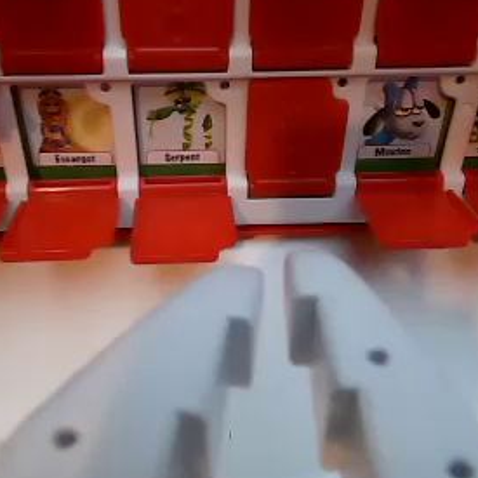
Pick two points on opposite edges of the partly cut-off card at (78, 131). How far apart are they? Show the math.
Real span: about 2.5 cm
Endpoints: (24, 135), (112, 130)
Apparent span = sqrt((112 - 24)^2 + (135 - 130)^2) = 88 px
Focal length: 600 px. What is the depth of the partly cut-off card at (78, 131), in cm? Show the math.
Distance from the camera = focal length * real span / apparent span = 600 * 2.5 / 88 = 17.0 cm
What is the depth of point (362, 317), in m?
0.089
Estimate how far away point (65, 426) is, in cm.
6.8
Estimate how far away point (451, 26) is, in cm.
15.0
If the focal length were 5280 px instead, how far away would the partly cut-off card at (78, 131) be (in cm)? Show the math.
Distance from the camera = focal length * real span / apparent span = 5280 * 2.5 / 88 = 150.0 cm
